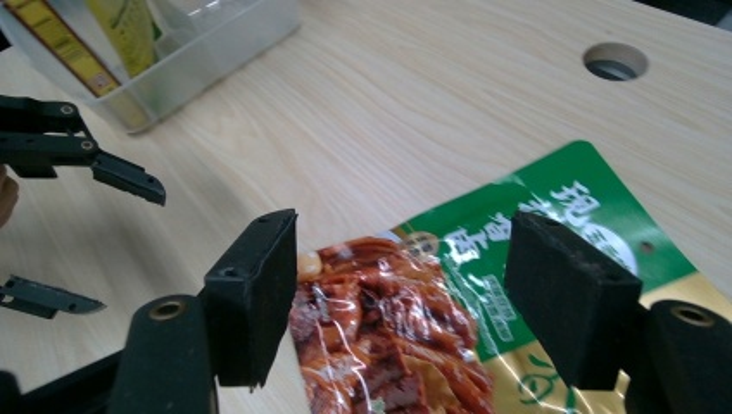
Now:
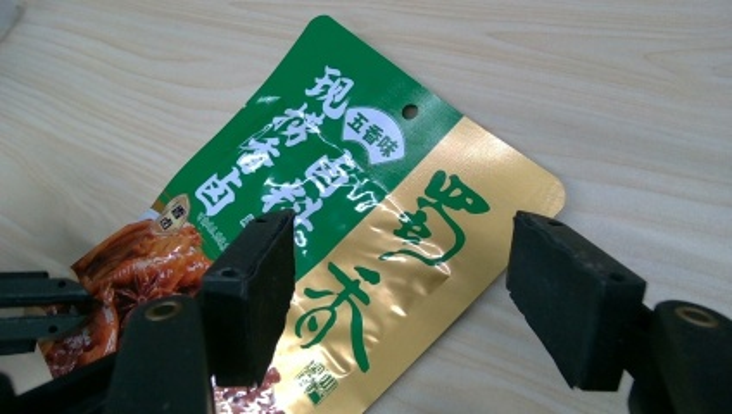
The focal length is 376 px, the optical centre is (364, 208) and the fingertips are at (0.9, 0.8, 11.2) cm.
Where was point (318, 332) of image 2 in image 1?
[536, 394]
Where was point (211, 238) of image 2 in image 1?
[454, 281]
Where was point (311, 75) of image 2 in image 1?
[560, 182]
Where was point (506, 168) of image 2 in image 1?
out of view
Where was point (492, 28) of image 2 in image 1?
[723, 203]
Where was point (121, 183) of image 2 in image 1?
[365, 199]
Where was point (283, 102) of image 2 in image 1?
[529, 193]
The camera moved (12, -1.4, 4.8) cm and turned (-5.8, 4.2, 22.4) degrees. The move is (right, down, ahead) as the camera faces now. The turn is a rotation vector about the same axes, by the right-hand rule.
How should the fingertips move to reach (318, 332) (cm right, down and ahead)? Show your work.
Match in image 1: (536, 394)
Lens distortion: small
With the camera's turn undone = (536, 394) rotated by (5.8, -4.2, -22.4) degrees = (545, 276)
Shift in x = 545 - 318 = 227 px
Pixels from centre = 545 - 364 = 181 px
Depth = (focal length × move right - pixels from centre × move ahead) / shift = (376 × 12 - 181 × 4.8) / 227 = (4512 - 868.8) / 227 = 3643.2 / 227 = 16.0 cm
Right of the camera = (x - centre x) × depth / focal length = (318 - 364) × 16.0 / 376 = -2.0 cm
Down from the camera = (y - centre y) × depth / focal length = (332 - 208) × 16.0 / 376 = 5.3 cm
Offset = (right, down, depth) - fingertips = (-2.0, 5.3, 16.0) - (0.9, 0.8, 11.2) = (-2.9, 4.5, 4.8) cm
Between the fingers? no
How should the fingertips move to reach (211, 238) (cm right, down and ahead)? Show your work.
Match in image 1: (454, 281)
Lens distortion: small
With the camera's turn undone = (454, 281) rotated by (5.8, -4.2, -22.4) degrees = (438, 209)
Shift in x = 438 - 211 = 227 px
Pixels from centre = 438 - 364 = 74 px
Depth = (focal length × move right - pixels from centre × move ahead) / shift = (376 × 12 - 74 × 4.8) / 227 = (4512 - 355.2) / 227 = 4156.8 / 227 = 18.3 cm
Right of the camera = (x - centre x) × depth / focal length = (211 - 364) × 18.3 / 376 = -7.4 cm
Down from the camera = (y - centre y) × depth / focal length = (238 - 208) × 18.3 / 376 = 1.5 cm
Offset = (right, down, depth) - fingertips = (-7.4, 1.5, 18.3) - (0.9, 0.8, 11.2) = (-8.3, 0.7, 7.1) cm
Between the fingers? no
